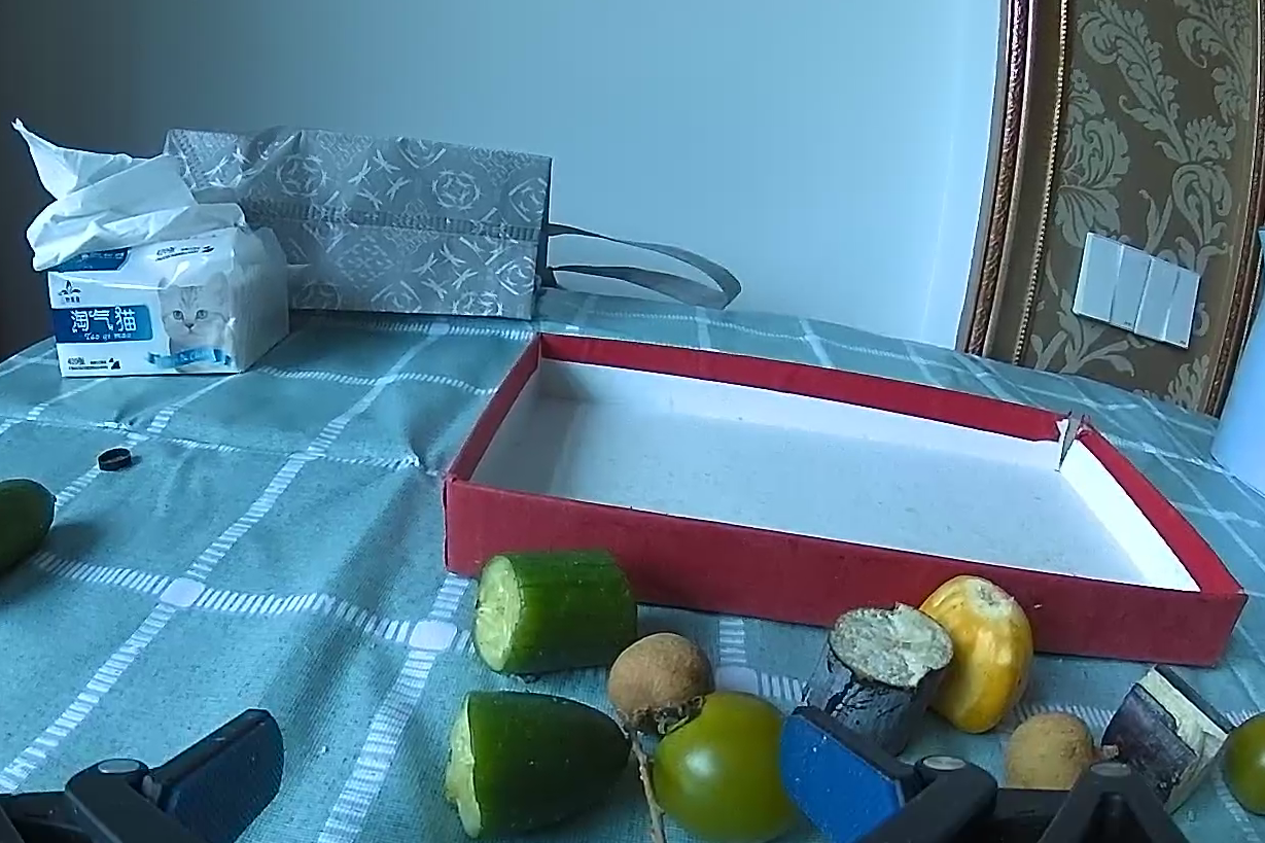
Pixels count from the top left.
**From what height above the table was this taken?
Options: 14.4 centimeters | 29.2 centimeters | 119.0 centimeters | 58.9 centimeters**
14.4 centimeters

